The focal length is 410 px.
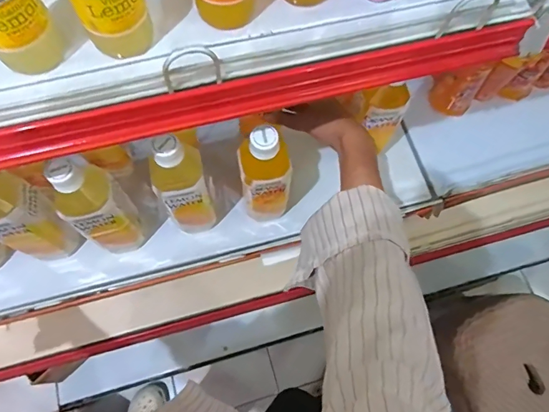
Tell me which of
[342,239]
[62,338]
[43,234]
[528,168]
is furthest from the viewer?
[62,338]

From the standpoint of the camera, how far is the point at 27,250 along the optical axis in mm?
502

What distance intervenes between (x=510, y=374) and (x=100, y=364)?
3.292ft

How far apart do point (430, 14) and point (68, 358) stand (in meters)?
0.893

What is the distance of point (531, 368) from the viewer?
0.808 metres

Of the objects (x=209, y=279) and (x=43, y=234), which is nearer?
(x=43, y=234)

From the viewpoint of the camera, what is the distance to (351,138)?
17.31 inches

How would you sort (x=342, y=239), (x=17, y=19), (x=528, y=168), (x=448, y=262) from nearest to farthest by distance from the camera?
(x=17, y=19) → (x=342, y=239) → (x=528, y=168) → (x=448, y=262)

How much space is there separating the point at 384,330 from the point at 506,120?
0.529 m

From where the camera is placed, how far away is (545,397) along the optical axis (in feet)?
2.582

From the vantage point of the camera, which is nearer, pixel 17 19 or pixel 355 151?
pixel 17 19

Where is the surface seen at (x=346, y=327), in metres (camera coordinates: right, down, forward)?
(0.054, 0.091, 0.305)

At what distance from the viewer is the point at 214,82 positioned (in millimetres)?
331

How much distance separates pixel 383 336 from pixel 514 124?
53.7cm

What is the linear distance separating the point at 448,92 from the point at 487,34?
28.2 cm

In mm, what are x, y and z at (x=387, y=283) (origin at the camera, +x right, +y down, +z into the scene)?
(90, 62, 323)

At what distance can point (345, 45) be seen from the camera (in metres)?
0.349

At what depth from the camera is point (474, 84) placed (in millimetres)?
607

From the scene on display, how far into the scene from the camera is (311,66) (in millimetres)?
353

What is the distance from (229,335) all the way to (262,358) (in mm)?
160

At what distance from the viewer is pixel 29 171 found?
0.532 meters

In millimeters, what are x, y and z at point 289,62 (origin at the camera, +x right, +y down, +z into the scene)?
(13, -122, 346)

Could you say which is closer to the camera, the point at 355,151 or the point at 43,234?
the point at 355,151
